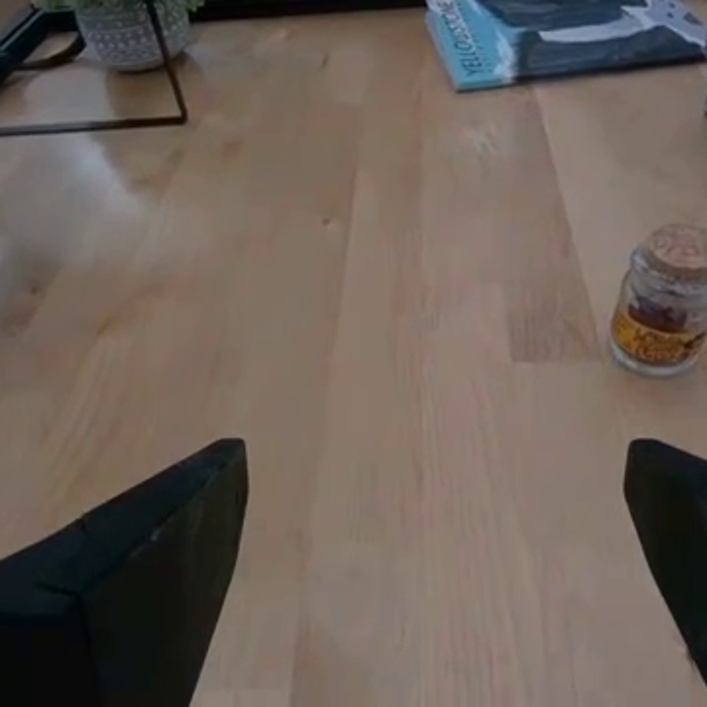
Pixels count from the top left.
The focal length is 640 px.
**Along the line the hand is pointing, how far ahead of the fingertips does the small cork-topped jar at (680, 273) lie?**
about 0.152 meters

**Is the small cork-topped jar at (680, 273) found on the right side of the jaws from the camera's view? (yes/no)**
yes

